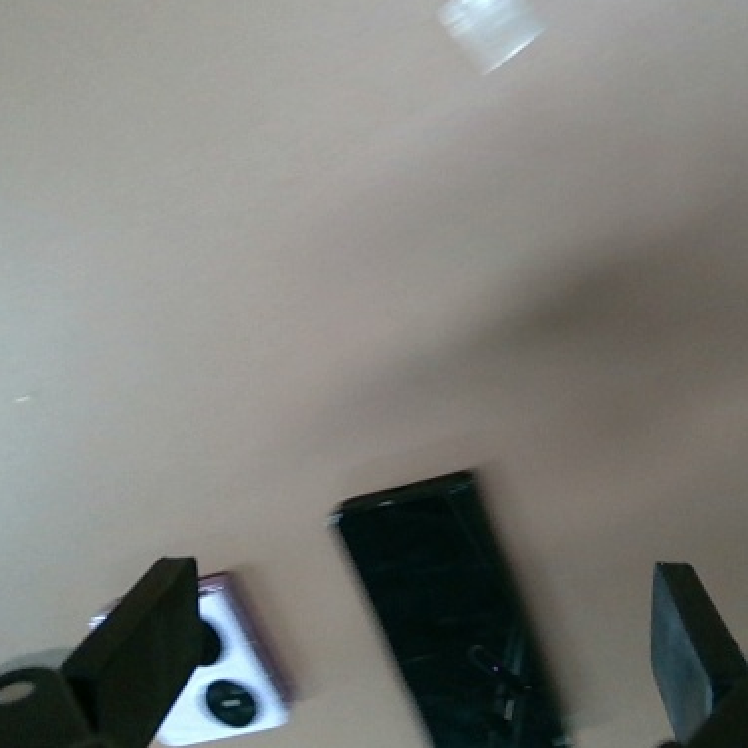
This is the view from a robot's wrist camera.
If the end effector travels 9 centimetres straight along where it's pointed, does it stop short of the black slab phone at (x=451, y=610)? yes
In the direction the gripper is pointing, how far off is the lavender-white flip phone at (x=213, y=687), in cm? Something like 20.8 centimetres.
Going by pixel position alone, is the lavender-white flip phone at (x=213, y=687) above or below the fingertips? The lavender-white flip phone at (x=213, y=687) appears below the fingertips in the image.
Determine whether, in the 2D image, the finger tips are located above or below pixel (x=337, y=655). The finger tips appear above pixel (x=337, y=655) in the 2D image.
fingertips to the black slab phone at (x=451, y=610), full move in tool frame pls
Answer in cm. Measured from the fingertips in the gripper's own frame, the black slab phone at (x=451, y=610) lies 0.2 centimetres left, 10.4 centimetres down and 18.3 centimetres forward.
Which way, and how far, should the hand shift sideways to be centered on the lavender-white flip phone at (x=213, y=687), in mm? 123 millimetres left to line up with the lavender-white flip phone at (x=213, y=687).
